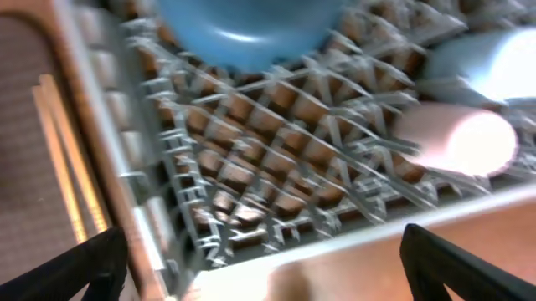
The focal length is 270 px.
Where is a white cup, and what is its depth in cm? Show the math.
Position in the image: (461, 137)
Endpoints: (450, 173), (461, 105)
Size in pixels = √((461 - 450)² + (173 - 105)²) = 69 px
Actual size ≈ 6.5 cm
Depth = focal length × actual size / size in pixels = 270 × 6.5 / 69 = 25.4 cm
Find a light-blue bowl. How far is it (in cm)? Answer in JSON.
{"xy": [494, 67], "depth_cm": 22.9}
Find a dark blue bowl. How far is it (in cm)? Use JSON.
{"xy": [243, 25], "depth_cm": 22.9}
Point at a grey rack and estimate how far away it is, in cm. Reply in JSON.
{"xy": [275, 166], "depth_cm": 34.2}
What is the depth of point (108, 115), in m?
0.236
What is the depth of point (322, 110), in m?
0.328
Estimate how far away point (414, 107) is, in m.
0.302
